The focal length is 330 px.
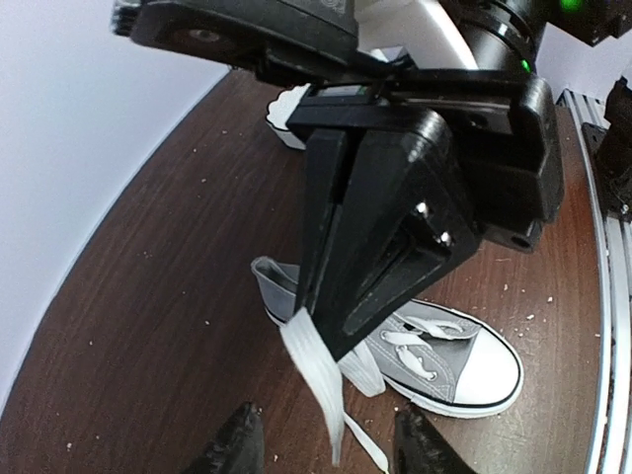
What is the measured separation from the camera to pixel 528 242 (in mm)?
103

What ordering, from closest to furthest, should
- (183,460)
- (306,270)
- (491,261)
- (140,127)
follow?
(306,270), (183,460), (491,261), (140,127)

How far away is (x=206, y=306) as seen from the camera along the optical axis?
352mm

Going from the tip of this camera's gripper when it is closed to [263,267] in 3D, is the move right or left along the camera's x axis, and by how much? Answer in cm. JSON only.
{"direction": "left", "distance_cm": 5.4}

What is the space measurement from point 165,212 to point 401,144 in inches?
17.30

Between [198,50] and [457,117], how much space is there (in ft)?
0.237

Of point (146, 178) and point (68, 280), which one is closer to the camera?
point (68, 280)

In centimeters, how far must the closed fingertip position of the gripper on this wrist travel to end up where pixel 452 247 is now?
7.3

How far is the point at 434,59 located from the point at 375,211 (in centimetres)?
5.0

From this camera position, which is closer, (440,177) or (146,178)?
(440,177)

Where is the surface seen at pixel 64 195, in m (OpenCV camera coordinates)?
(-0.412, -0.083, 0.412)

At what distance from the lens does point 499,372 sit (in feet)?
0.746

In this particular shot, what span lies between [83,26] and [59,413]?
563mm

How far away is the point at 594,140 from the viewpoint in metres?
0.392

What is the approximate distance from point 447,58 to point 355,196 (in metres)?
0.050

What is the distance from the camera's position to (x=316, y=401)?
282mm

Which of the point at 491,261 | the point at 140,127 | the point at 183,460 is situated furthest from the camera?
the point at 140,127

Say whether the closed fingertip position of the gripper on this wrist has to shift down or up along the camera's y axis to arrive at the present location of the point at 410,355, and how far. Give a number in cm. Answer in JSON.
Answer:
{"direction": "down", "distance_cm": 3.0}

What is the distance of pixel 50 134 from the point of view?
1.189 feet

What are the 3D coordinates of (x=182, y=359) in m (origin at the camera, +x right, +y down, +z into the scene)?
(-0.153, 0.121, 0.321)

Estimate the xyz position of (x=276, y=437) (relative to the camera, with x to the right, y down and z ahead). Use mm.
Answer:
(-44, 174, 268)

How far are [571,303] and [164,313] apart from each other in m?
0.457

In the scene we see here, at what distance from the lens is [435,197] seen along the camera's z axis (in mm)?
96

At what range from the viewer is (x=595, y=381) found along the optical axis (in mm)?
235

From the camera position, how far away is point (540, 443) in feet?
0.724

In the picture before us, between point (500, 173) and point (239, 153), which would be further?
point (239, 153)

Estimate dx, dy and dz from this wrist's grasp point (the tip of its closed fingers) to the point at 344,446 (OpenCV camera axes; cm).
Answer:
(1.6, 12.2, 16.3)
